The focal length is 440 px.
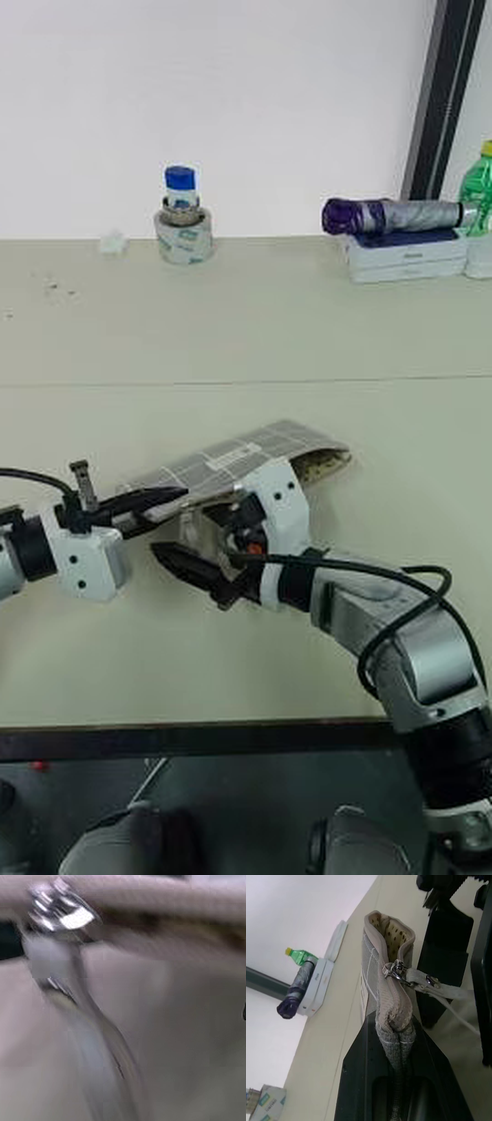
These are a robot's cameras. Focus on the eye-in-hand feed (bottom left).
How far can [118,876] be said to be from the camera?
0.07 meters

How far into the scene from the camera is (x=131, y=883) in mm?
73

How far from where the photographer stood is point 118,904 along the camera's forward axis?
0.245 ft

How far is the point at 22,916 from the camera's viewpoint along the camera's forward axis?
79 millimetres
